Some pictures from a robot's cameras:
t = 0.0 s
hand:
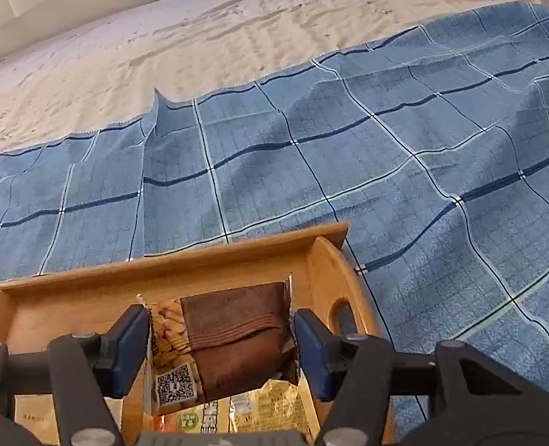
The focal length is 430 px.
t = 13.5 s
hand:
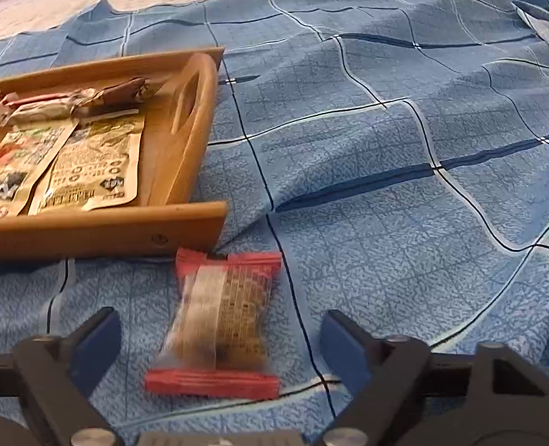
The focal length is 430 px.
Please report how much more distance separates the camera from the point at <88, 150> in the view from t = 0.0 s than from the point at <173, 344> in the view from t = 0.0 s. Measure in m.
around 0.457 m

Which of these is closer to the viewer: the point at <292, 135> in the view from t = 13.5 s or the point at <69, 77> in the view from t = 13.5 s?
the point at <292, 135> in the view from t = 13.5 s

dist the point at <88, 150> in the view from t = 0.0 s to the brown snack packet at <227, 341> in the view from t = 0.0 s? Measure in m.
around 0.544 m

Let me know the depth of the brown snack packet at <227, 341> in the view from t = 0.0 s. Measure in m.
around 0.138 m

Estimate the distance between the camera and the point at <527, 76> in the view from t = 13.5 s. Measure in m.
around 0.338 m

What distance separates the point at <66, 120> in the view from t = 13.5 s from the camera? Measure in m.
around 0.293 m

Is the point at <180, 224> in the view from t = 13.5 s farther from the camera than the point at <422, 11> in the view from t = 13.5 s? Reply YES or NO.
NO

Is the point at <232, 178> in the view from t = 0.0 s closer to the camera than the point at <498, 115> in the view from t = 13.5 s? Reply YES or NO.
NO

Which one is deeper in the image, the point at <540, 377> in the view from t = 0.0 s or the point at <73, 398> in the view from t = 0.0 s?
the point at <540, 377> in the view from t = 0.0 s

